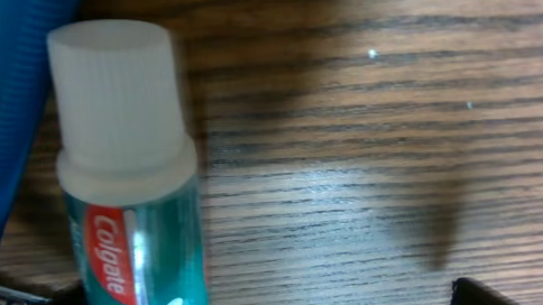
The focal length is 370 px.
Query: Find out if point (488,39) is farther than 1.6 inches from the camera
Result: yes
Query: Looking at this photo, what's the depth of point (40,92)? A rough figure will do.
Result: 2 inches
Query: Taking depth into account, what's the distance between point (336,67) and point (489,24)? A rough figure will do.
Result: 1 inch
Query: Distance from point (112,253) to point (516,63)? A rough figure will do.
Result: 3 inches
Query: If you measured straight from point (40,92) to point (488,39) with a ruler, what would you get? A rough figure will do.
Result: 3 inches
